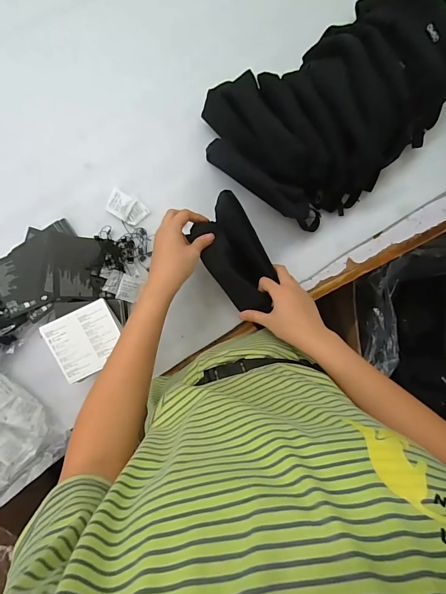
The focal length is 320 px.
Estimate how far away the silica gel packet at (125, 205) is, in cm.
53.1
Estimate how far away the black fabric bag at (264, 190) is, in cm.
51.3
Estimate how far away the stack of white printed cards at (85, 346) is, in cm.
46.7
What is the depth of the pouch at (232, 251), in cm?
48.2
